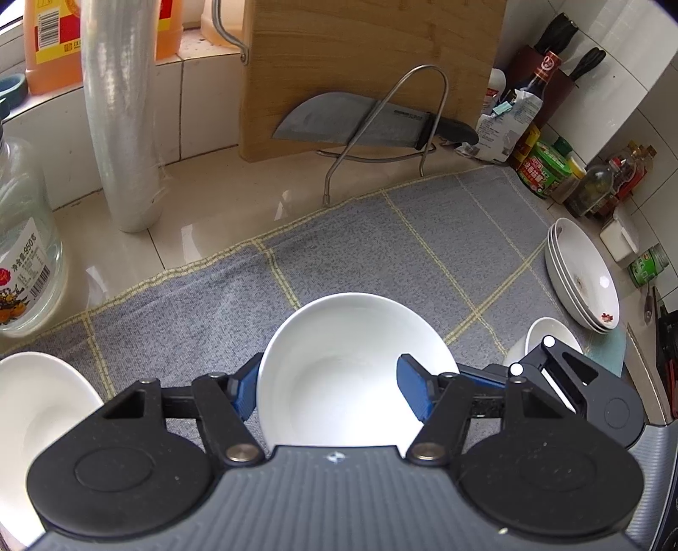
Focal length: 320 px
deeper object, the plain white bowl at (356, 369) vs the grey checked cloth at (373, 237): the grey checked cloth
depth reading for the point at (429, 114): 28.1 centimetres
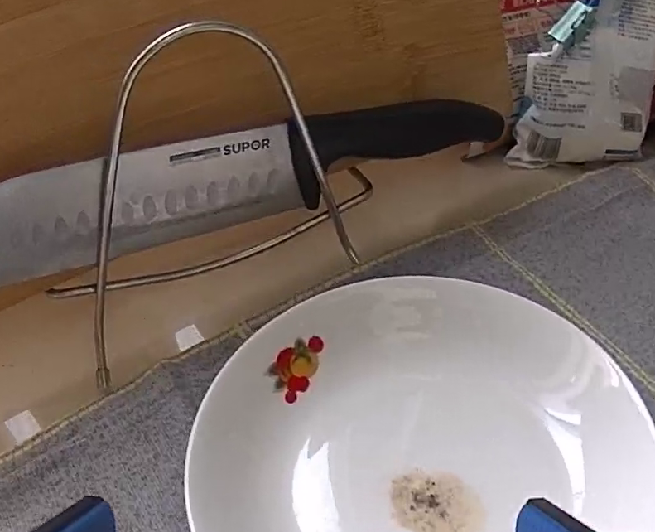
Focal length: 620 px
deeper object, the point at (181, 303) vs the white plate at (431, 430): the point at (181, 303)
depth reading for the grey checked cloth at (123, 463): 24.2 centimetres
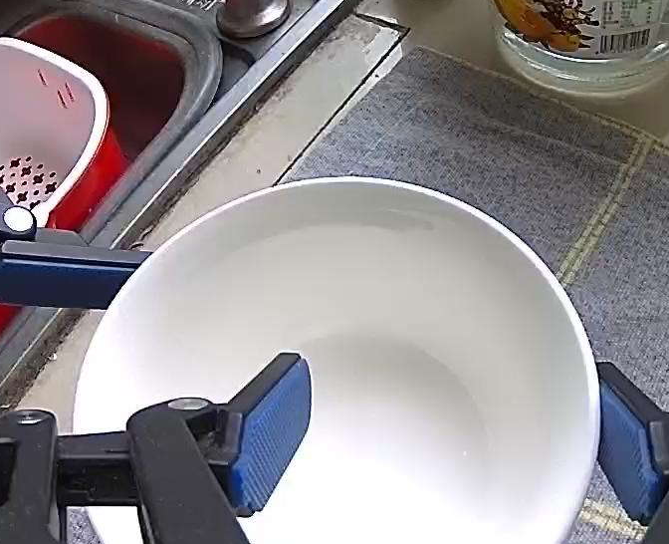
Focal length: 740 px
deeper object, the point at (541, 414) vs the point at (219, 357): the point at (219, 357)
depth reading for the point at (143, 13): 41.3 centimetres
